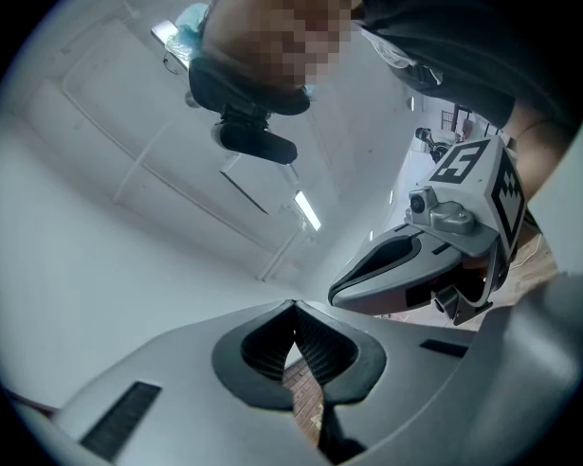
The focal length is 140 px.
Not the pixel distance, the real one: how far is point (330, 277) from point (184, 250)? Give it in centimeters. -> 345.4 centimeters
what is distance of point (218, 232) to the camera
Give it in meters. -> 1.874 meters
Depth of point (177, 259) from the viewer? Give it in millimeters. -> 1133 millimeters
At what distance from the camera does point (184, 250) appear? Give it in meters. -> 1.361 meters
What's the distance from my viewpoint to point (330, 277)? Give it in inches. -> 148.8 inches
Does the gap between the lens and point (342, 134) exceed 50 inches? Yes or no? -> yes
